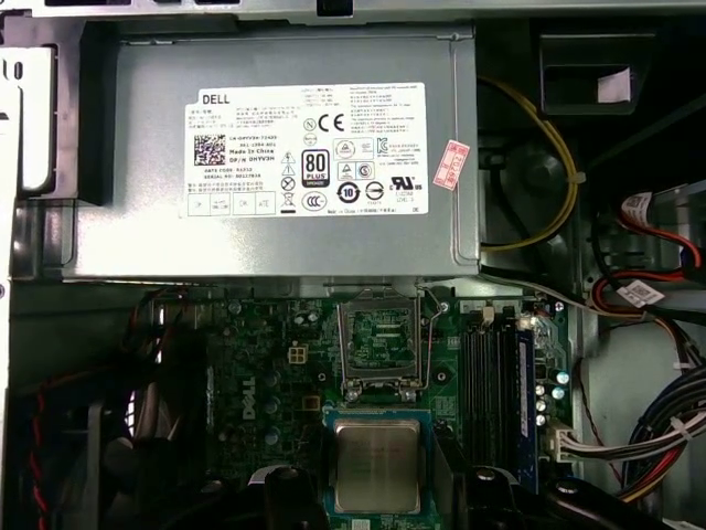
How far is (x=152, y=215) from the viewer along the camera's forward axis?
0.139m

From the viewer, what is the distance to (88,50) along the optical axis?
0.134m

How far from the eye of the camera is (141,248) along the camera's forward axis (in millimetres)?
138

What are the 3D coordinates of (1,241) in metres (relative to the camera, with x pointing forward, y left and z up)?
(0.125, 0.102, 0.008)

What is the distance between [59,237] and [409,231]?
111mm

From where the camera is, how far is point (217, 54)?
14.0cm

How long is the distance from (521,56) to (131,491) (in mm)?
218

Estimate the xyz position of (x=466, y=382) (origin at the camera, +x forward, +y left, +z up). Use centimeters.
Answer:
(26.9, -6.9, -6.9)

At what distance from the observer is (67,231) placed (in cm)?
13.8

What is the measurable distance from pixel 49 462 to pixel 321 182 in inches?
4.76

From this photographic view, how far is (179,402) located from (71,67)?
146 millimetres

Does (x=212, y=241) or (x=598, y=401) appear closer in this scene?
(x=212, y=241)

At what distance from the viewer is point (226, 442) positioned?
0.274 meters

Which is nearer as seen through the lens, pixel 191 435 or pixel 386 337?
pixel 191 435

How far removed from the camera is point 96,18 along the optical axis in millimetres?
132

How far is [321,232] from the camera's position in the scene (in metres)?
0.137

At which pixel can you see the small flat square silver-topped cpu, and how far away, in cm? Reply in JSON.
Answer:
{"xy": [377, 465], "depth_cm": 15.0}

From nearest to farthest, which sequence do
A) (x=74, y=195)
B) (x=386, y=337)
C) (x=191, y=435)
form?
(x=74, y=195), (x=191, y=435), (x=386, y=337)
